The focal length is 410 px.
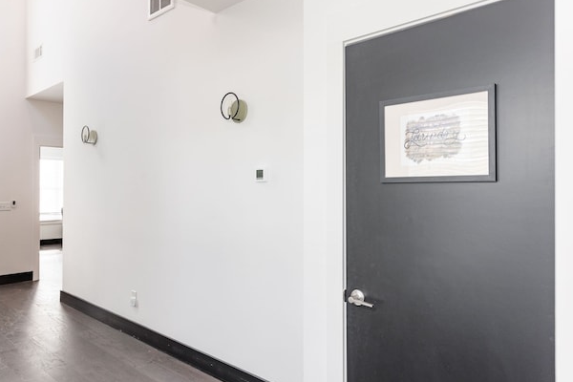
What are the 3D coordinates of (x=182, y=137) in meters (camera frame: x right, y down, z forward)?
(-0.84, -0.44, 3.34)

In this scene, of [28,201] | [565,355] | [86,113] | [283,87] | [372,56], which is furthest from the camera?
[28,201]

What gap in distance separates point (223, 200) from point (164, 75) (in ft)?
4.36

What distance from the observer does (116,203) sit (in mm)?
4160

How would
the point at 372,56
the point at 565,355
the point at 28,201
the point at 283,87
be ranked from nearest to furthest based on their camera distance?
1. the point at 565,355
2. the point at 372,56
3. the point at 283,87
4. the point at 28,201

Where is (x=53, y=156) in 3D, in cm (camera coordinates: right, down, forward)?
(-594, -89, 1038)

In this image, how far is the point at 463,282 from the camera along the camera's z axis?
1.58 meters

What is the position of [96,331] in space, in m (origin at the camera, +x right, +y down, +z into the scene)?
(-1.86, 1.38, 4.02)

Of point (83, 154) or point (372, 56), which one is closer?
point (372, 56)

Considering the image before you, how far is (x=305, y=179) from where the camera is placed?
6.85 ft

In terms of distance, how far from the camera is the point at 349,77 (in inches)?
75.3

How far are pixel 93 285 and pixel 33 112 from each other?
3245 mm

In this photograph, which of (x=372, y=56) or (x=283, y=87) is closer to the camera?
(x=372, y=56)

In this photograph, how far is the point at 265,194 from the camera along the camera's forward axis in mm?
2688

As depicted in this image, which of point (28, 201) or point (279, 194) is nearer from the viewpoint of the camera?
point (279, 194)

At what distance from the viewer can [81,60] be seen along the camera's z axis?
4700 millimetres

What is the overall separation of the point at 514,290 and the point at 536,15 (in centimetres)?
96

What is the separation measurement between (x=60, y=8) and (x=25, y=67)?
147 centimetres

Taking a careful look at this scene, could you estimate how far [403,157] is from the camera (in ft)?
5.67

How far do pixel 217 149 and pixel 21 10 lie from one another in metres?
5.21

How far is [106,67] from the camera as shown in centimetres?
430

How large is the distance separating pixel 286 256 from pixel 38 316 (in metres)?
3.47

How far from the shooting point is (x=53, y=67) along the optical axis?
17.4ft
